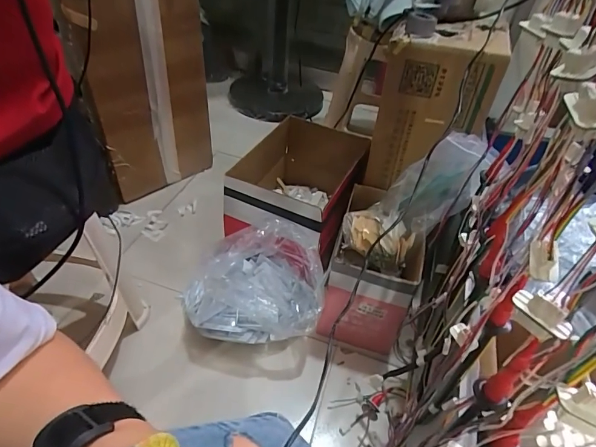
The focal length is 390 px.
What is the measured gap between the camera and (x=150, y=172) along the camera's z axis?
1.219m

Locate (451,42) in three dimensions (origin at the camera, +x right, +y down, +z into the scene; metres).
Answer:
(0.311, -0.367, 0.798)

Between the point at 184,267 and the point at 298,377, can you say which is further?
the point at 184,267

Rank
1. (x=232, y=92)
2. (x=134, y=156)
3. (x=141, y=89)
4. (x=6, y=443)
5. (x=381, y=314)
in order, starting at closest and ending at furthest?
(x=6, y=443)
(x=381, y=314)
(x=141, y=89)
(x=134, y=156)
(x=232, y=92)

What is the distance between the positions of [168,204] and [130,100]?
1.030 feet

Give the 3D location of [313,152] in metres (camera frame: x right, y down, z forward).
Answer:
(0.045, -0.209, 1.161)

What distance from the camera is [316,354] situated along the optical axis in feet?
2.845

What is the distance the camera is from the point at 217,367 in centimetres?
85.2

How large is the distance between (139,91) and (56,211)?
2.356 feet

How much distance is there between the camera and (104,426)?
9.04 inches

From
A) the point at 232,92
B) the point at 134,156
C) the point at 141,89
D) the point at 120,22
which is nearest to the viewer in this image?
the point at 120,22

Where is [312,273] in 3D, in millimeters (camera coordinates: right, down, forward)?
(30, 104, 824)

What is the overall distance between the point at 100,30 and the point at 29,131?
0.678 meters

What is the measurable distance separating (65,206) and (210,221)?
27.09 inches

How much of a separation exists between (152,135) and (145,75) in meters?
0.187

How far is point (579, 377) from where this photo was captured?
24.7 centimetres

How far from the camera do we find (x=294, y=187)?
128.5cm

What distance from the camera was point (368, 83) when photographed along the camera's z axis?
1.861 m

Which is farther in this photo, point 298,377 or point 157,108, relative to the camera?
point 157,108

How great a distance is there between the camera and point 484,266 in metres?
0.484

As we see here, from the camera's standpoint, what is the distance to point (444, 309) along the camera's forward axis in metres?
0.607

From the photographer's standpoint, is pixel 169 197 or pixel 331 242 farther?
pixel 169 197

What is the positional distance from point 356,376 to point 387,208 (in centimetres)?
37.1
